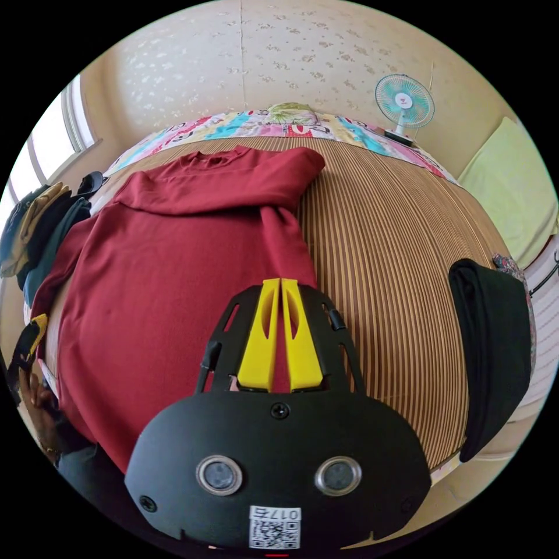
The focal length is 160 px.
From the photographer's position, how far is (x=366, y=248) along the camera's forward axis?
0.874ft

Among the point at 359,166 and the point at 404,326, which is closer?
the point at 404,326

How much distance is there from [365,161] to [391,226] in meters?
0.40

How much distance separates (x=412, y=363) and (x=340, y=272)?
0.592 feet

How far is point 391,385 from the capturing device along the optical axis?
0.539ft

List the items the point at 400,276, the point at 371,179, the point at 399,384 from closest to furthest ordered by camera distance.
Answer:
the point at 399,384 → the point at 400,276 → the point at 371,179

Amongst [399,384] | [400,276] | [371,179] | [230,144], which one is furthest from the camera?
[230,144]

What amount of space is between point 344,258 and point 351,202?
172 mm

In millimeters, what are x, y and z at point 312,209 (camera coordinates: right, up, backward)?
(73, 153, -309)

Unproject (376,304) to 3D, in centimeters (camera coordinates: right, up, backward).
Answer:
(14.9, -3.0, -21.8)

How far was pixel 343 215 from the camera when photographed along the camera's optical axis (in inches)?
11.90

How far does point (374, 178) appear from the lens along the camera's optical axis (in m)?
0.39

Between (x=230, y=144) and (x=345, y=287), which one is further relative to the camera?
(x=230, y=144)

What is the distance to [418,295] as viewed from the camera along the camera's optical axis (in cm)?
22.2

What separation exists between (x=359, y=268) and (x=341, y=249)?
0.04 meters

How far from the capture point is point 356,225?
0.954 feet

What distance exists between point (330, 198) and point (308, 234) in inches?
5.33

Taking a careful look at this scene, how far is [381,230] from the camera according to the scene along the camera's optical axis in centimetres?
28.8

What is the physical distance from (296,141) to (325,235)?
0.59m

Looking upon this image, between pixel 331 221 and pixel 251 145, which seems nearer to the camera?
pixel 331 221

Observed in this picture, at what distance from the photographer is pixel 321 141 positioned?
0.55m

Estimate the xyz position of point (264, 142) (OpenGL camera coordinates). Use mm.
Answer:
(-54, 602, -537)

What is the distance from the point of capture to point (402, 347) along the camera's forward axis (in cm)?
18.7
